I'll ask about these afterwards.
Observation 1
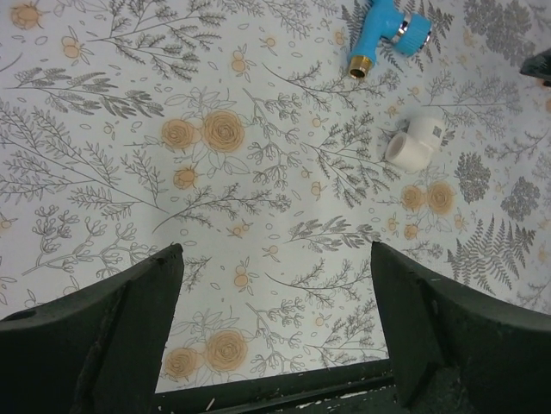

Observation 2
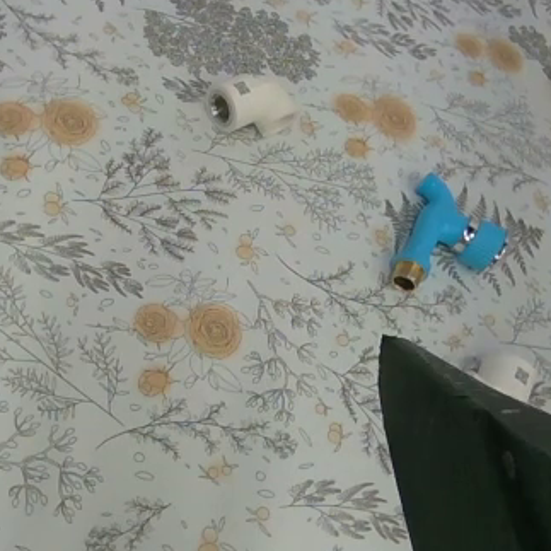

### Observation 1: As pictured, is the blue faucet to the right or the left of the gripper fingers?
Right.

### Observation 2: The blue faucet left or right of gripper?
Right.

